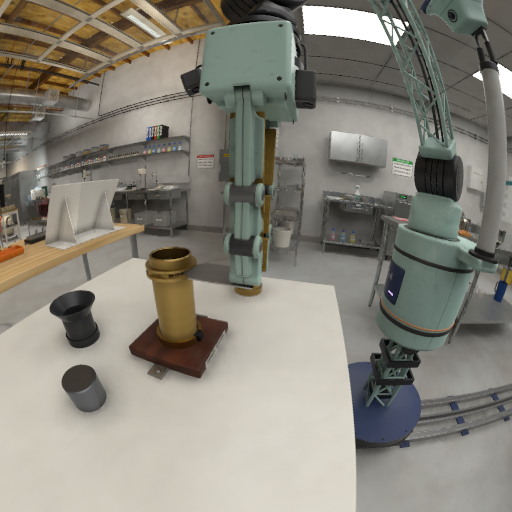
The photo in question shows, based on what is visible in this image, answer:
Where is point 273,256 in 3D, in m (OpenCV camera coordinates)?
(0.258, 0.007, 3.372)

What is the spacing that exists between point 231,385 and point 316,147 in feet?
13.728

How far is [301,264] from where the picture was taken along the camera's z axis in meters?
3.107

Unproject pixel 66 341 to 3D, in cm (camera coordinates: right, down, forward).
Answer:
(-32.5, 14.7, 27.8)

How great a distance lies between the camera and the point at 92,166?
4.843m

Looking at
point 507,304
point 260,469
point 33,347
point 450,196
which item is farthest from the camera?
point 507,304

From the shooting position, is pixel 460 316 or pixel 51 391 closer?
pixel 51 391

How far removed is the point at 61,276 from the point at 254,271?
10.608ft

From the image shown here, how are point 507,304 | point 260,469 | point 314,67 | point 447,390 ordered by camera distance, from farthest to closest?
point 314,67 > point 507,304 > point 447,390 > point 260,469

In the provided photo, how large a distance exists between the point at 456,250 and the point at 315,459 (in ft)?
1.882

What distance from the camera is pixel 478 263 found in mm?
342

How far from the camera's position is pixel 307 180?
392.4 centimetres

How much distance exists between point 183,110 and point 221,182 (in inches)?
72.42

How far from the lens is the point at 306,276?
2.723 m

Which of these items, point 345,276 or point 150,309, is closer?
point 150,309

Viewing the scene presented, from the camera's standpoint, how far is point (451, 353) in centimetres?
126.8

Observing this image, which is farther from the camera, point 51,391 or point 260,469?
point 51,391

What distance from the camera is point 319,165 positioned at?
378.9 centimetres

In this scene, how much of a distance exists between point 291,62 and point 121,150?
6007mm

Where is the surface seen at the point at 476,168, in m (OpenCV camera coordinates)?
(4.417, -1.753, 2.811)

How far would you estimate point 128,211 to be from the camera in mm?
4402

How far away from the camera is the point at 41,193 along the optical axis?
5.237 meters

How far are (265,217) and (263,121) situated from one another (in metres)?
0.110
